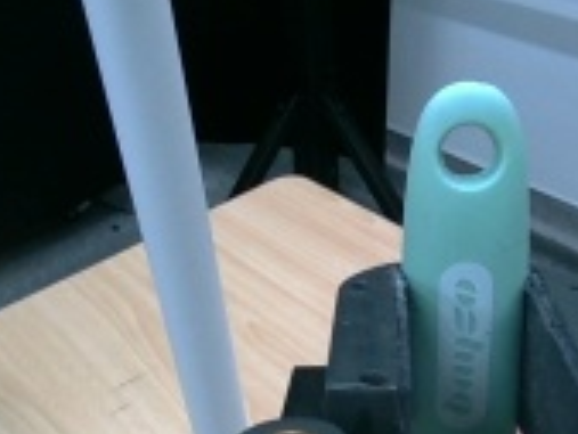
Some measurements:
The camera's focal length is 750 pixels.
<question>From the camera's point of view, is point x=295, y=158 more than 280 cm away?
A: No B: Yes</question>
<answer>A</answer>
<question>What depth would a depth sensor at the camera report for the spatula seen at x=463, y=367?
A: 10.1 cm B: 6.5 cm</question>
<answer>A</answer>
<question>What is the distance between the camera and point x=165, y=128?
A: 19.0 cm B: 32.7 cm</question>
<answer>A</answer>
<question>Looking at this photo, would you say point x=360, y=401 is nearer to the camera than point x=128, y=428?
A: Yes B: No</question>
<answer>A</answer>
<question>Check whether the distance from the camera to point x=131, y=357 is below 30 cm.
A: Yes B: No</question>
<answer>B</answer>
<question>Range to point x=319, y=56?
A: 41.0 cm B: 79.6 cm C: 154.5 cm</question>
<answer>C</answer>
<question>How much distance lies between point x=179, y=189 and the spatula seen at x=463, y=367, point to point?
A: 11.4 cm B: 20.1 cm C: 3.7 cm D: 6.5 cm</question>
<answer>A</answer>
<question>What's the z-distance of point x=179, y=189 from the camera?
A: 12.5 cm B: 19.9 cm C: 4.9 cm D: 7.8 cm</question>
<answer>B</answer>
